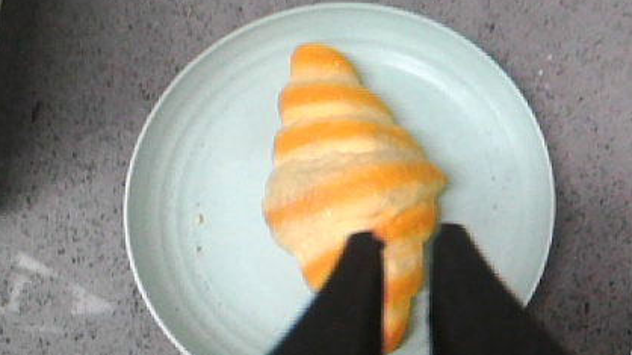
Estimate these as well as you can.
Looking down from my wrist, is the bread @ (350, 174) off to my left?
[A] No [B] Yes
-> [B] Yes
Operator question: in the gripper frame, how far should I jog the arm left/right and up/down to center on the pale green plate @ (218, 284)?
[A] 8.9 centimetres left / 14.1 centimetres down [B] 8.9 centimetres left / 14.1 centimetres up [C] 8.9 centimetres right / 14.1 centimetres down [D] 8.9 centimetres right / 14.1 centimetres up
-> [A] 8.9 centimetres left / 14.1 centimetres down
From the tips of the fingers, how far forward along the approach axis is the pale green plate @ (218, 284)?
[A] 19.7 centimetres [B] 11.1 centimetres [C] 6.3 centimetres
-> [A] 19.7 centimetres
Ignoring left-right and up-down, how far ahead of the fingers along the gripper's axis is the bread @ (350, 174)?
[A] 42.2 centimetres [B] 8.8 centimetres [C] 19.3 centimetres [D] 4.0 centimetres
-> [C] 19.3 centimetres
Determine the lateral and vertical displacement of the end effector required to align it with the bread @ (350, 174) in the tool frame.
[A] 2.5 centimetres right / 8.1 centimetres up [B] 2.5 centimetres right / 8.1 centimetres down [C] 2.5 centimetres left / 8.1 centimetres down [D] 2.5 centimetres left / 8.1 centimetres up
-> [C] 2.5 centimetres left / 8.1 centimetres down
